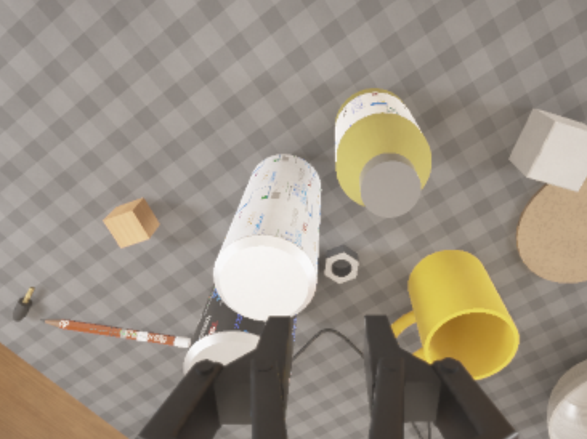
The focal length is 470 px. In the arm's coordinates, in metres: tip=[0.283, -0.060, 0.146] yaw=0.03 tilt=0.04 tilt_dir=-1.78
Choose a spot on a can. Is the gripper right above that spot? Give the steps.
Can: at (273, 241)
Spot straight below the gripper: (329, 137)
Error right in the picture ≈ -0.027 m
Error up in the picture ≈ -0.013 m
Picture right, in the arm's axes = (cos(yaw), sin(yaw)) = (cos(0.03), sin(0.03)) = (1.000, 0.030)
Picture up, in the arm's axes = (-sin(yaw), cos(yaw)) = (-0.030, 1.000)
Move = error right × picture right + error up × picture up = -0.027 × (1.000, 0.030) + (-0.013) × (-0.030, 1.000) = (-0.027, -0.014) m
Goal = tip + move = (0.283, -0.060) + (-0.027, -0.014) = (0.256, -0.074) m
Length of the move = √((-0.027)² + (-0.014)²) = 0.030 m
Lined up (within 0.02 m)? 0.030 ≥ 0.02, so no
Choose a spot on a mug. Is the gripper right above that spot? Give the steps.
Mug: at (454, 294)
Spot straight below the gripper: (329, 137)
Error right in the picture ≈ 0.087 m
Error up in the picture ≈ -0.095 m
Picture right, in the arm's axes = (cos(yaw), sin(yaw)) = (cos(0.03), sin(0.03)) = (1.000, 0.030)
Picture up, in the arm's axes = (-sin(yaw), cos(yaw)) = (-0.030, 1.000)
Move = error right × picture right + error up × picture up = 0.087 × (1.000, 0.030) + (-0.095) × (-0.030, 1.000) = (0.090, -0.092) m
Goal = tip + move = (0.283, -0.060) + (0.090, -0.092) = (0.373, -0.152) m
Length of the move = √(0.090² + (-0.092)²) = 0.129 m
Lined up (within 0.02 m)? 0.129 ≥ 0.02, so no
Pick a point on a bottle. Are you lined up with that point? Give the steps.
Bottle: at (380, 153)
Spot straight below the gripper: (329, 137)
Error right in the picture ≈ 0.026 m
Error up in the picture ≈ 0.021 m (measured parallel to the ground, though from here the point appears below the landing spot)
Picture right, in the arm's axes = (cos(yaw), sin(yaw)) = (cos(0.03), sin(0.03)) = (1.000, 0.030)
Picture up, in the arm's axes = (-sin(yaw), cos(yaw)) = (-0.030, 1.000)
Move = error right × picture right + error up × picture up = 0.026 × (1.000, 0.030) + 0.021 × (-0.030, 1.000) = (0.025, 0.022) m
Goal = tip + move = (0.283, -0.060) + (0.025, 0.022) = (0.308, -0.038) m
Length of the move = √(0.025² + 0.022²) = 0.033 m
Lined up (within 0.02 m)? 0.033 ≥ 0.02, so no
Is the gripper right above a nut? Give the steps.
Nut: at (342, 273)
Spot straight below the gripper: (329, 137)
Error right in the picture ≈ 0.010 m
Error up in the picture ≈ -0.110 m
Picture right, in the arm's axes = (cos(yaw), sin(yaw)) = (cos(0.03), sin(0.03)) = (1.000, 0.030)
Picture up, in the arm's axes = (-sin(yaw), cos(yaw)) = (-0.030, 1.000)
Move = error right × picture right + error up × picture up = 0.010 × (1.000, 0.030) + (-0.110) × (-0.030, 1.000) = (0.013, -0.110) m
Goal = tip + move = (0.283, -0.060) + (0.013, -0.110) = (0.296, -0.170) m
Length of the move = √(0.013² + (-0.110)²) = 0.111 m
Lined up (within 0.02 m)? 0.111 ≥ 0.02, so no
